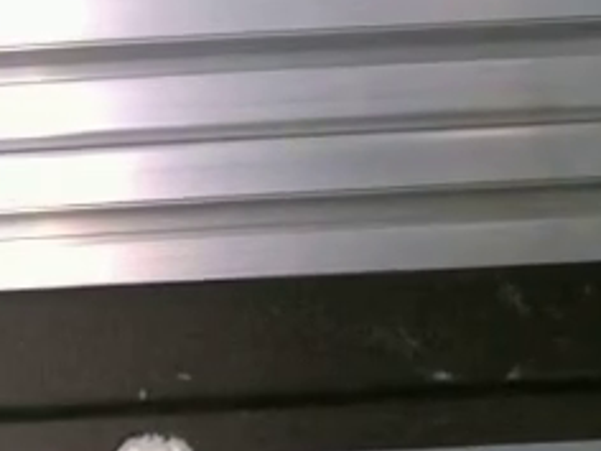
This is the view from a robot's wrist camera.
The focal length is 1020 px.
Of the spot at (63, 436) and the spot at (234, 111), the spot at (234, 111) is lower.
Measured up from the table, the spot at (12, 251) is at 0.00 m.
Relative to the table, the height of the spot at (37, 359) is 0.18 m.
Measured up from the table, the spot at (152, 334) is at 0.18 m.
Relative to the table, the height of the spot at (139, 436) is 0.18 m.
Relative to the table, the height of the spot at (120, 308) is 0.18 m.
